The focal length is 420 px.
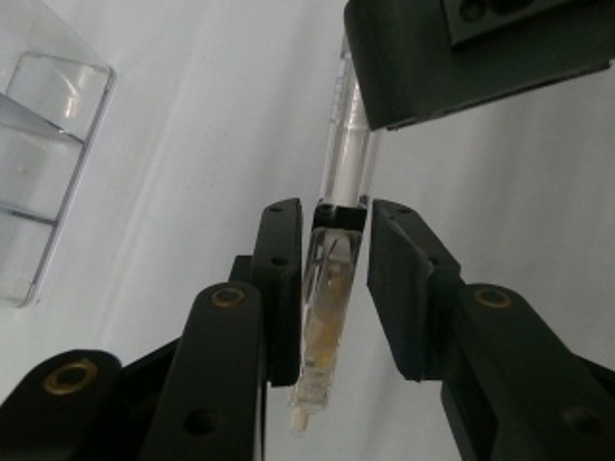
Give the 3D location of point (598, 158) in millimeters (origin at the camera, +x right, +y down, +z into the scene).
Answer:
(123, -30, 175)

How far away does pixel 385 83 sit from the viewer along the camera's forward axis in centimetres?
7.0

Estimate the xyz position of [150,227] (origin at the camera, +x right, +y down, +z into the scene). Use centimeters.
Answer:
(-7.3, -0.1, 19.5)

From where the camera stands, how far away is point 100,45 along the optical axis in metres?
0.215

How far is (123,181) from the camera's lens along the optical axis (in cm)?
20.0

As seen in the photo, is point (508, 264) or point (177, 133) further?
point (177, 133)

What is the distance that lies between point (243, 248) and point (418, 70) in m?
0.134

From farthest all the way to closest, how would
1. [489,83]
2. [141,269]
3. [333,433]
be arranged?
[141,269], [333,433], [489,83]

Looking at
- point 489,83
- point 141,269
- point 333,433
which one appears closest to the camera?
point 489,83

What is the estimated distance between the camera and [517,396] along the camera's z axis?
49mm

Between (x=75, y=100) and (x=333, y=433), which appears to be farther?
(x=75, y=100)

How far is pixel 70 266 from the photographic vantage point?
0.197 m

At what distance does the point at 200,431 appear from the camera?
1.96 inches

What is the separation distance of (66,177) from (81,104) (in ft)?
0.122

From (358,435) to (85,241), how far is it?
151 mm

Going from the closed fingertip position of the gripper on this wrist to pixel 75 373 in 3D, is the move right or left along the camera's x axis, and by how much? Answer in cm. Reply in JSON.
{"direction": "left", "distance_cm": 4.2}

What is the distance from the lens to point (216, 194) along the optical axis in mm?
193

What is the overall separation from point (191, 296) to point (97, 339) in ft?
0.157

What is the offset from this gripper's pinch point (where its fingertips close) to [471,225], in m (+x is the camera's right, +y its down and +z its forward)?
(0.060, -0.004, 0.065)

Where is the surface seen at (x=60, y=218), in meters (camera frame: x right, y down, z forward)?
(-0.119, -0.006, 0.200)

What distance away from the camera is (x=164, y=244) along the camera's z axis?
19.3cm

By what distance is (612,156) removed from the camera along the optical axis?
0.174m

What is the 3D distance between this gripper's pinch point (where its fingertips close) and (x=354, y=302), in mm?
73

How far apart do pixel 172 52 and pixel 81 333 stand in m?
0.142

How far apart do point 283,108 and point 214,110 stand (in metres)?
0.034

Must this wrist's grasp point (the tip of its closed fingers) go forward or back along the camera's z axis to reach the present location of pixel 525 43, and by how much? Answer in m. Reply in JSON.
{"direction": "back", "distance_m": 0.050}

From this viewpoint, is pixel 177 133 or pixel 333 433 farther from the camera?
pixel 177 133
